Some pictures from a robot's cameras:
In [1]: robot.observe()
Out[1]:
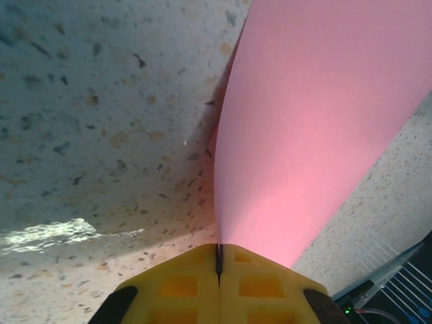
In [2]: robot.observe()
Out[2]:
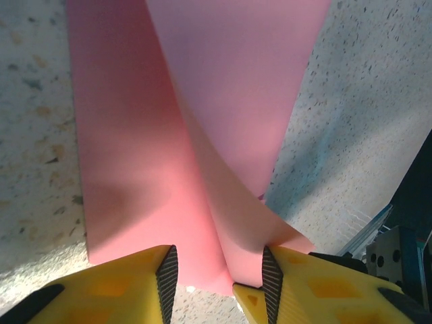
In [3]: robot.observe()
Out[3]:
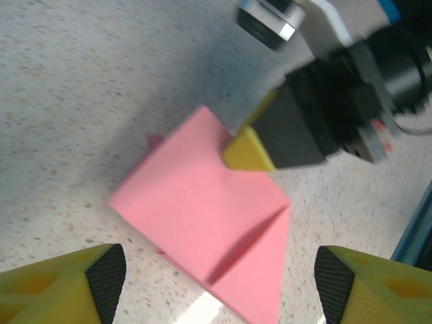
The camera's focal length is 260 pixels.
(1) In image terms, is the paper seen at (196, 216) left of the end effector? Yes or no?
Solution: yes
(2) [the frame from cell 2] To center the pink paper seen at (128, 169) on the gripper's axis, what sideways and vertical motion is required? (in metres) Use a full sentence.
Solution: Along its own axes, the gripper should go toward the pink paper seen at (128, 169) by 0.031m to the left and 0.031m up.
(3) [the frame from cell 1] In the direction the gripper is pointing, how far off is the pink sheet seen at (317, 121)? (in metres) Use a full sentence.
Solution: The gripper's remaining advance to be level with the pink sheet seen at (317, 121) is 0.029m.
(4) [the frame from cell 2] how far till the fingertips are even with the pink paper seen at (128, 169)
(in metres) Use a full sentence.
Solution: Projected onto the approach axis, the distance from the fingertips to the pink paper seen at (128, 169) comes to 0.009m.
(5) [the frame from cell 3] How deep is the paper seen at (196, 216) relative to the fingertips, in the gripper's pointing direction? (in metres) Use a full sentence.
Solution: In the gripper's forward direction, the gap from the tips to the paper seen at (196, 216) measures 0.088m.
